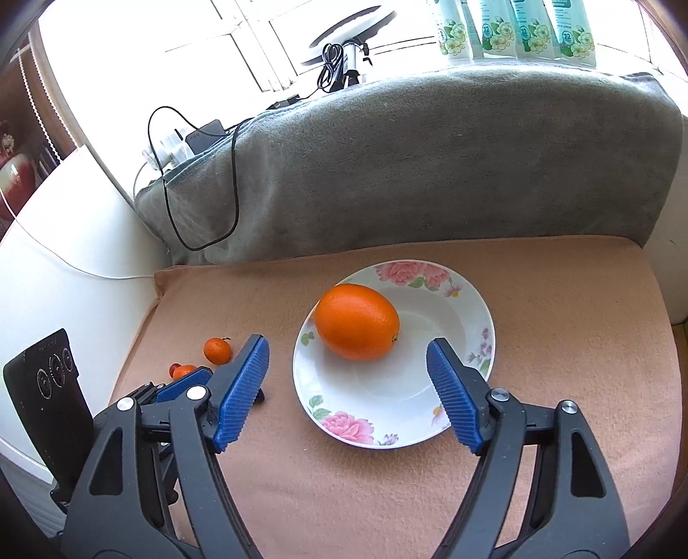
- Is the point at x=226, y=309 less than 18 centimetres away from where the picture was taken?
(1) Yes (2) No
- 2
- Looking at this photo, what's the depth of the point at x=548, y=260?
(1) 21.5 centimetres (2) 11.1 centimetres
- 1
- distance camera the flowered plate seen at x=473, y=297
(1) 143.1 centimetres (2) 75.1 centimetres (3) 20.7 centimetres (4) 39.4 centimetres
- 3
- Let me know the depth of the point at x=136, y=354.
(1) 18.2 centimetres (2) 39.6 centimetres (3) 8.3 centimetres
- 2
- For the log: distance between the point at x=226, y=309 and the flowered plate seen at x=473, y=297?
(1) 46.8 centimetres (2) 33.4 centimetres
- 2
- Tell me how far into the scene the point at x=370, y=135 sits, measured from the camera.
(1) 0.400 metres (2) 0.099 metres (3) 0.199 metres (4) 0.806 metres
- 3
